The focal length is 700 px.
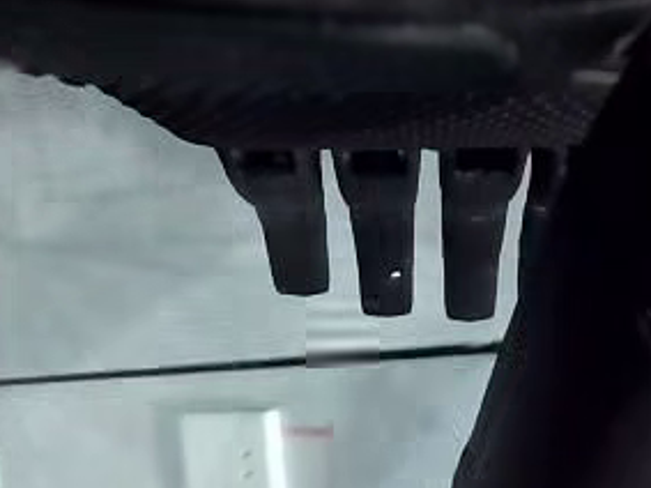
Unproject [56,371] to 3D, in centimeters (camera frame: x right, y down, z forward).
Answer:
(-20.0, 10.1, 58.4)

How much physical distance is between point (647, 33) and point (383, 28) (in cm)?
1.9

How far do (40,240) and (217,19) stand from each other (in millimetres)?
591

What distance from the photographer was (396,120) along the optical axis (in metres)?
0.073

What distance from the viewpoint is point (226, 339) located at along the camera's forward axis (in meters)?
0.442

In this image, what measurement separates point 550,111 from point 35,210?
600mm

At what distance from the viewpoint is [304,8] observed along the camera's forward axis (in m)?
0.052

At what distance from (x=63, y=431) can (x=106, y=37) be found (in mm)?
566

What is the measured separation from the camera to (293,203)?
142 millimetres

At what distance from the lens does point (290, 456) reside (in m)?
0.397

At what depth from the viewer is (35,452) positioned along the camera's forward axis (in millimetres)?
603

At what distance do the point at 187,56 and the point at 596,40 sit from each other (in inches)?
1.22

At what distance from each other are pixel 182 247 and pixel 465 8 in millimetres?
440

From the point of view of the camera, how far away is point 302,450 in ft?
1.284

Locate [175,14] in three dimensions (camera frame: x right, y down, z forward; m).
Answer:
(-0.010, -0.015, 0.056)

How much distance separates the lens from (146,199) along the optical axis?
1.674ft

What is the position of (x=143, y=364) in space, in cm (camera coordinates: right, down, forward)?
(-11.9, 8.3, 50.3)

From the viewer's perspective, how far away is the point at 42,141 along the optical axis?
61.2cm
